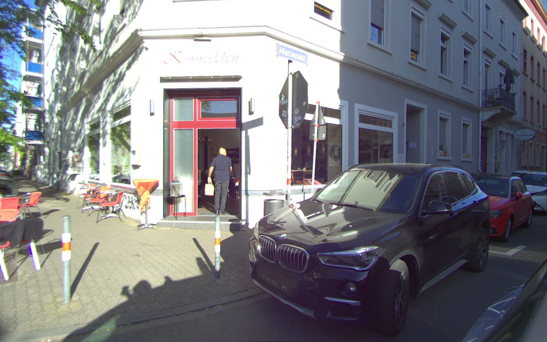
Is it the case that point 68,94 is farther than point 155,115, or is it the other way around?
point 68,94

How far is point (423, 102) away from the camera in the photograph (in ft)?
37.4

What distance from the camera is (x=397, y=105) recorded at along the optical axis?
1029 cm

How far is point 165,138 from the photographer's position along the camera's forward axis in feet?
22.9

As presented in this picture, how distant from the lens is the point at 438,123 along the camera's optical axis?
40.1 feet

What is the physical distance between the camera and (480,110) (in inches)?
602

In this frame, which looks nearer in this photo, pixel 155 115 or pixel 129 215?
pixel 155 115

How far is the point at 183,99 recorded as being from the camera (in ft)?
23.7

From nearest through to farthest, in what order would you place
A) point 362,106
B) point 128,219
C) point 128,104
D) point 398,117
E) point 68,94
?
point 128,219
point 128,104
point 362,106
point 398,117
point 68,94

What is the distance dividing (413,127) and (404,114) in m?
0.70

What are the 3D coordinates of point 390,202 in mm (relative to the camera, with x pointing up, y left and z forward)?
(-621, -2242, 5270)

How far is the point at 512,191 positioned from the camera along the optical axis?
21.7 feet

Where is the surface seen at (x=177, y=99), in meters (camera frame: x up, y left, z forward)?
(1.69, 2.39, 7.29)

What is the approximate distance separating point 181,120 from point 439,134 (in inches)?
431

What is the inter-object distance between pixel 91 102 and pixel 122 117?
4.05 m

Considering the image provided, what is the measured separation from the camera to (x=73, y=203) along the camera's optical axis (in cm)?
1059

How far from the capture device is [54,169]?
64.5 ft

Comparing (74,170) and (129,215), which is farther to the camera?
(74,170)

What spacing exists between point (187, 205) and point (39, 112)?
2696cm

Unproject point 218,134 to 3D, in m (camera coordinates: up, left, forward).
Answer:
(1.65, 2.67, 14.66)

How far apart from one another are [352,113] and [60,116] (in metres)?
17.6

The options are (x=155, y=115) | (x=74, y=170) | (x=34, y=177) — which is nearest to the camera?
(x=155, y=115)

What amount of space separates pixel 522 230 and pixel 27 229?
468 inches
